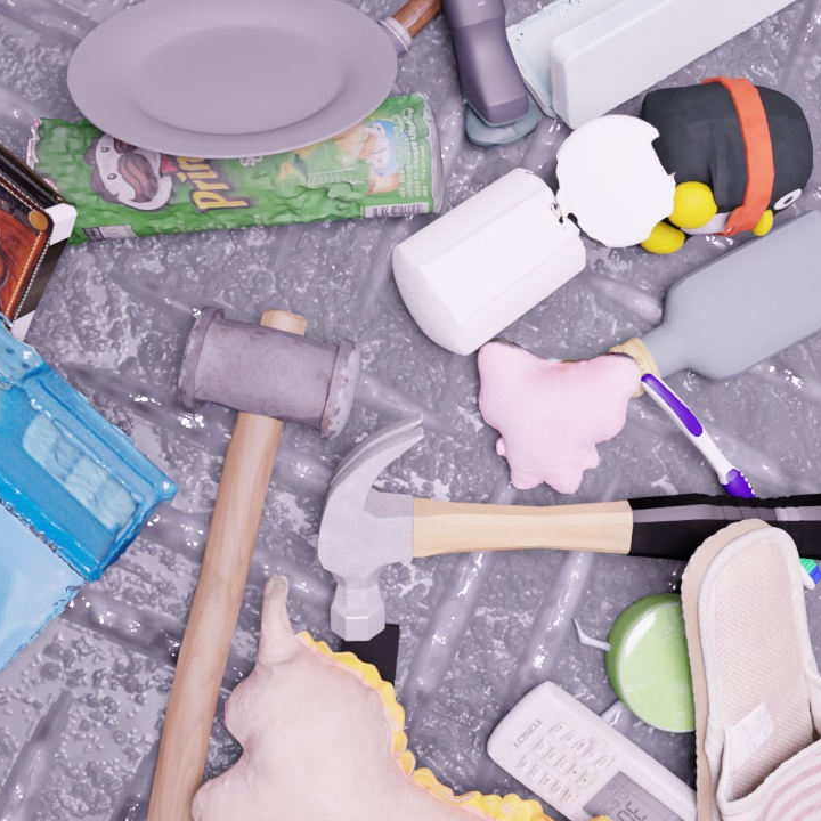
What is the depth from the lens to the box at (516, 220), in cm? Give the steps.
Opposite edges: (402, 300), (658, 133)
Real size parallel to the image plane ≈ 17.8 cm
Apparent size = √((658 - 402)² + (300 - 133)²) = 306 px
Focal length ≈ 1050 px
Distance from the camera = focal length × real size / apparent size = 1050 × 17.8 / 306 = 61.1 cm
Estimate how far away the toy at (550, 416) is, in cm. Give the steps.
Opposite edges: (478, 373), (644, 373)
Real size parallel to the image plane ≈ 10.1 cm
Apparent size = 644 - 478 = 166 px
Distance from the camera = focal length × real size / apparent size = 1050 × 10.1 / 166 = 63.9 cm
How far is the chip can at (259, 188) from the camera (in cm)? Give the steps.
Opposite edges: (25, 162), (437, 133)
Real size parallel to the image plane ≈ 23.9 cm
Apparent size = √((437 - 25)² + (162 - 133)²) = 413 px
Distance from the camera = focal length × real size / apparent size = 1050 × 23.9 / 413 = 60.8 cm
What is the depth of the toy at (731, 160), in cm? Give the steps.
Opposite edges: (653, 147), (812, 147)
Real size parallel to the image plane ≈ 9.8 cm
Apparent size = 812 - 653 = 159 px
Distance from the camera = focal length × real size / apparent size = 1050 × 9.8 / 159 = 64.7 cm
